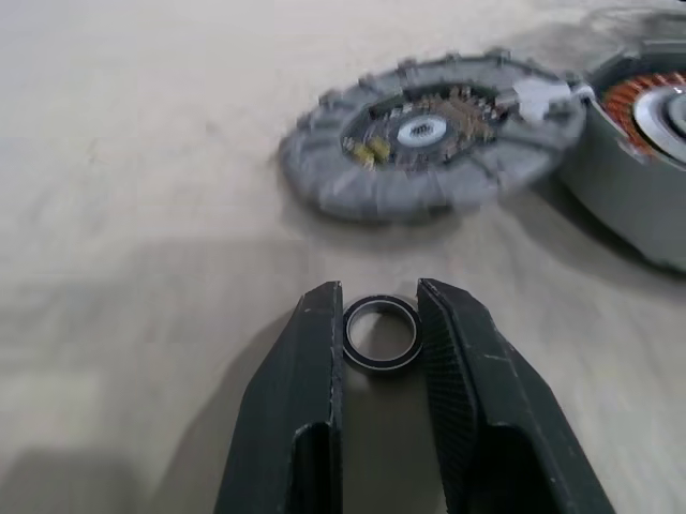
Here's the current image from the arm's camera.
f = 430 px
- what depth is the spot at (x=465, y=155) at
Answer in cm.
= 11.6
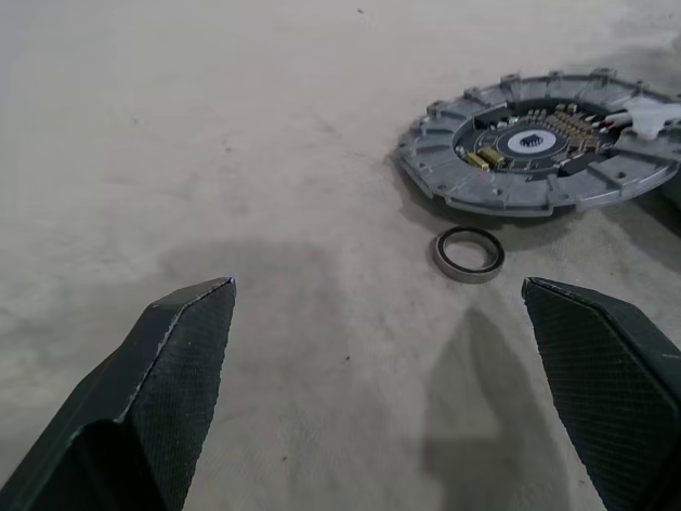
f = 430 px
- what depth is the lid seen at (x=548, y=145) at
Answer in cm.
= 14.5
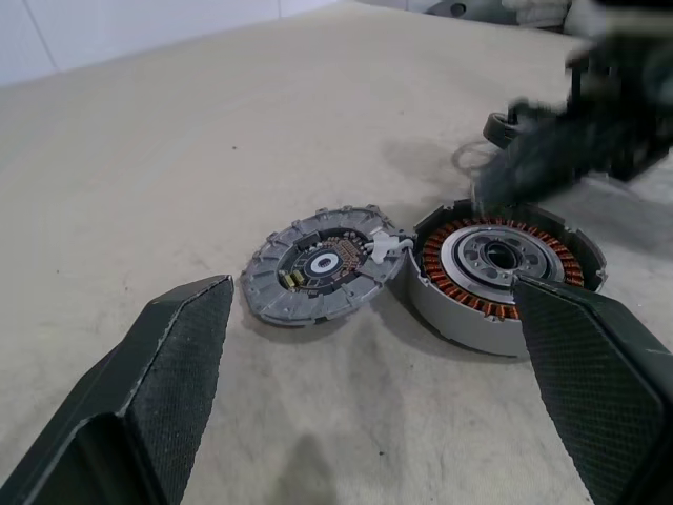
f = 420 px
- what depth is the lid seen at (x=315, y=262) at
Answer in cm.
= 22.5
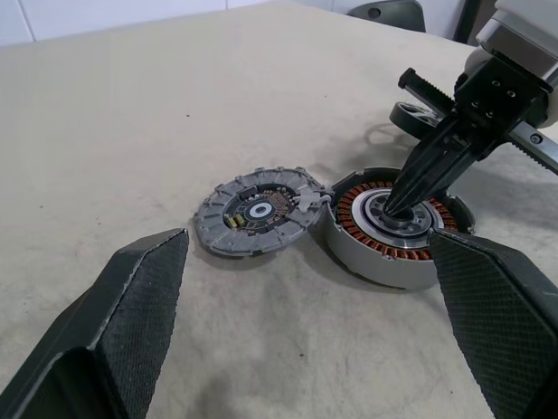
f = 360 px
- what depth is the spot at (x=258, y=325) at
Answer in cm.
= 19.5
